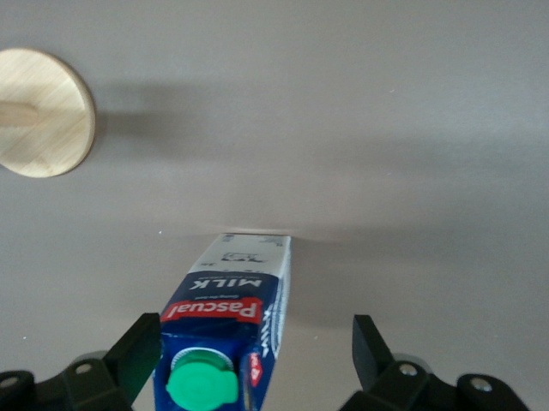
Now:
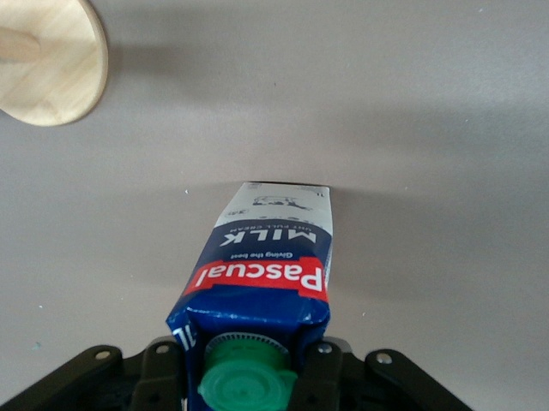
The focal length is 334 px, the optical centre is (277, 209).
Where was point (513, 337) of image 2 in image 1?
[446, 357]
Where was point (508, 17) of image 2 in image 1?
[415, 96]
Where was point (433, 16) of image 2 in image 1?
[359, 94]
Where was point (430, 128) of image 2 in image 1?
[362, 180]
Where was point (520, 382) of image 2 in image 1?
hidden
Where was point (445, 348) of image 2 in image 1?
hidden
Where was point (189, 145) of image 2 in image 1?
[163, 193]
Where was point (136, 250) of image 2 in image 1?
[116, 284]
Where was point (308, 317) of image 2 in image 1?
moved
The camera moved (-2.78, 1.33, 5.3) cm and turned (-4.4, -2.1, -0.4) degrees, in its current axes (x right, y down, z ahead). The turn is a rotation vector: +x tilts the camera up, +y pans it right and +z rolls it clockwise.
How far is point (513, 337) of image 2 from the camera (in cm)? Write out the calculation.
In image 1: (446, 357)
Lens distortion: small
With the camera's turn undone = (446, 357) rotated by (4.4, 2.1, 0.4) degrees = (455, 331)
Shift in x = 455 - 513 = -58 px
Pixels from centre = 455 - 277 = 178 px
Depth = (focal length × move right - pixels from centre × move ahead) / shift = (334 × (-2.78) - 178 × 5.3) / (-58) = (-928.52 - 943.4) / (-58) = -1871.92 / (-58) = 32.3 cm
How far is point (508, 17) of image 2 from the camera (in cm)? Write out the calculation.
In image 1: (415, 96)
Lens distortion: small
With the camera's turn undone = (415, 96) rotated by (4.4, 2.1, 0.4) degrees = (435, 66)
Shift in x = 435 - 508 = -73 px
Pixels from centre = 435 - 277 = 158 px
Depth = (focal length × move right - pixels from centre × move ahead) / shift = (334 × (-2.78) - 158 × 5.3) / (-73) = (-928.52 - 837.4) / (-73) = -1765.92 / (-73) = 24.2 cm
